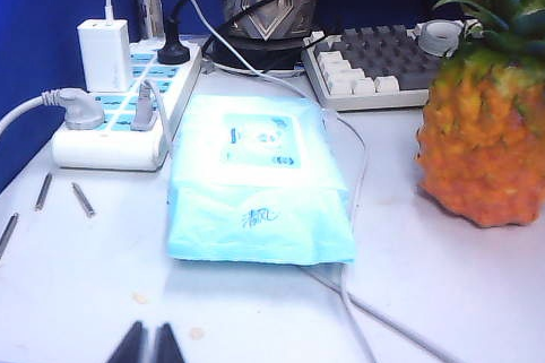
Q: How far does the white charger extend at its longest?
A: around 7.5cm
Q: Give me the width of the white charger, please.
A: around 4.9cm
